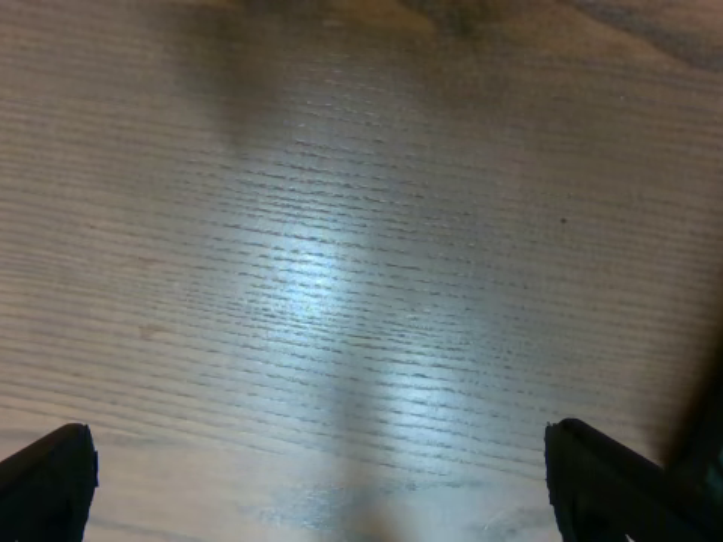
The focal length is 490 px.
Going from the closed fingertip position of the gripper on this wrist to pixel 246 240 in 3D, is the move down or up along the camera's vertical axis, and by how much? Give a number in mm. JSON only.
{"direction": "up", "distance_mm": 45}

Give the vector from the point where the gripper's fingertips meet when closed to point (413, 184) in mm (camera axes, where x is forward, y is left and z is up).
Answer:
(76, -24, 64)

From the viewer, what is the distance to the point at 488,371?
0.665ft

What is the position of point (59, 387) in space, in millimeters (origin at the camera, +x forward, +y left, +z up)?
(207, 134, -52)

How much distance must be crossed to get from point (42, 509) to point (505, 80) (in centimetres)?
16.1

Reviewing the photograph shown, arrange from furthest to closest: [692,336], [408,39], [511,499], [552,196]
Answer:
[511,499] → [692,336] → [552,196] → [408,39]

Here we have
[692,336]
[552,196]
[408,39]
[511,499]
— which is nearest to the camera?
[408,39]

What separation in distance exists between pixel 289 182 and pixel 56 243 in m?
0.09

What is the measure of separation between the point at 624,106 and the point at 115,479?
0.871ft

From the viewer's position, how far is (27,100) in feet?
0.52

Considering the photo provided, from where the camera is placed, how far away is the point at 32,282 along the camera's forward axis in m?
0.19

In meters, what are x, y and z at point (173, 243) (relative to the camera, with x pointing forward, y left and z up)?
(0.180, 0.070, 0.010)

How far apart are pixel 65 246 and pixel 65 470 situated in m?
0.12

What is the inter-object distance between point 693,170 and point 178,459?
239 millimetres

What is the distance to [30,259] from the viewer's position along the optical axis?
182 mm

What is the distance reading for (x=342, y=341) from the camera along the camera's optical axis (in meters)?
0.20

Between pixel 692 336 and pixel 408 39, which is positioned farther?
pixel 692 336

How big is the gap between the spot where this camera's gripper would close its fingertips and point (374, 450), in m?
0.14

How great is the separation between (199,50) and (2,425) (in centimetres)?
19.4

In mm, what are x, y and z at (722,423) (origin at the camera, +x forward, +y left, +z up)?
(202, -144, -61)

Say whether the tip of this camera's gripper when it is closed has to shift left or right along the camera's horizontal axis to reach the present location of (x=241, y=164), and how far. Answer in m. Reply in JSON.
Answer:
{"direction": "left", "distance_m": 0.035}

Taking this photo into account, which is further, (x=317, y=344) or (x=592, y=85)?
(x=317, y=344)

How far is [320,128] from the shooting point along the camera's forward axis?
163 mm

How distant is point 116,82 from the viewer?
0.16 m

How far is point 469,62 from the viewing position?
0.15 metres

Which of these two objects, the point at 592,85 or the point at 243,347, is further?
the point at 243,347

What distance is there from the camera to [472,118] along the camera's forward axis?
0.16 meters
